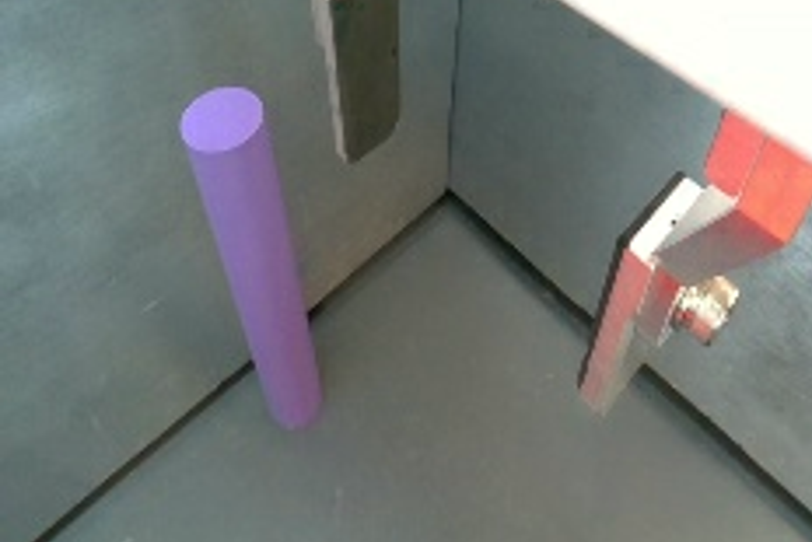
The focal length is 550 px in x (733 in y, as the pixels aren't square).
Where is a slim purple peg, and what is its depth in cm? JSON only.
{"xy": [225, 138], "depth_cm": 21.1}
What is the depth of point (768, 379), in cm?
30.4
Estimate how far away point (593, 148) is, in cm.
35.7
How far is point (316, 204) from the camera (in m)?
0.357
